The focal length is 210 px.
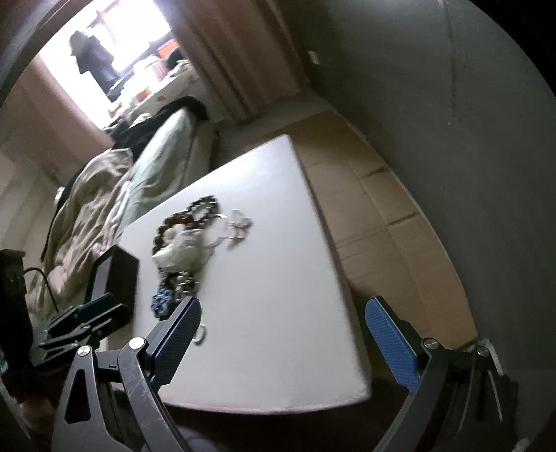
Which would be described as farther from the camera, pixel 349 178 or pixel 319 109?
pixel 319 109

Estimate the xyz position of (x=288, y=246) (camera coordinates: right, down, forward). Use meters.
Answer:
(0.007, 0.007, 0.213)

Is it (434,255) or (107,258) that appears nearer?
(107,258)

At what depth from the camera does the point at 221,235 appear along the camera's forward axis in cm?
26.5

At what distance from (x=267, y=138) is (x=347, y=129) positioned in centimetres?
50.3

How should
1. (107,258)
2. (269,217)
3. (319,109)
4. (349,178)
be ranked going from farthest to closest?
(319,109) > (349,178) > (107,258) > (269,217)

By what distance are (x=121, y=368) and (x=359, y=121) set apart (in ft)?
3.557

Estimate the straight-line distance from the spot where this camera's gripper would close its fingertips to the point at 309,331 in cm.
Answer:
5.3

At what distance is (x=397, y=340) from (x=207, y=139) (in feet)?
4.757

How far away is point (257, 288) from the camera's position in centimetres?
20.3

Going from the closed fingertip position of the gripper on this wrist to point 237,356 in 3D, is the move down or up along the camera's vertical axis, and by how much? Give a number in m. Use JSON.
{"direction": "down", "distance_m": 0.070}

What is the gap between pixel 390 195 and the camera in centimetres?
69.4

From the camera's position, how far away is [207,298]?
8.80 inches

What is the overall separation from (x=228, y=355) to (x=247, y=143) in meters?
1.342

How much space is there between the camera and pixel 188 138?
955 millimetres

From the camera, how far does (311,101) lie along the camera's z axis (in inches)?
51.64

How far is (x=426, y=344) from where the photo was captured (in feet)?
0.203

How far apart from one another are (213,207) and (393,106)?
1.966ft

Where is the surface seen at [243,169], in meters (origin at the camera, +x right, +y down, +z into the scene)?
(-0.059, -0.109, 0.321)

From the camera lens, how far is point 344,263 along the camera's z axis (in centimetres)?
64.5

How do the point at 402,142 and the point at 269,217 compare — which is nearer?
the point at 269,217

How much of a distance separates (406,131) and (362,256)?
0.415m

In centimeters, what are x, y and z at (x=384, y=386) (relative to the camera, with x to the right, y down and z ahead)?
(27.8, 39.3, 42.3)

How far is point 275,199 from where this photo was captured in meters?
0.255

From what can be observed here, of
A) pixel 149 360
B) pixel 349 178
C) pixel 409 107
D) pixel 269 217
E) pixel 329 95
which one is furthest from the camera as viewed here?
pixel 329 95

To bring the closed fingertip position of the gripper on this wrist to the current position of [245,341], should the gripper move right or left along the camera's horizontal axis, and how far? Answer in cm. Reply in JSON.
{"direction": "left", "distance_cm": 3.3}

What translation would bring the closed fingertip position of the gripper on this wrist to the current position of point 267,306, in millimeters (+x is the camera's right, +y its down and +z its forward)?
(-13, 25, 59)
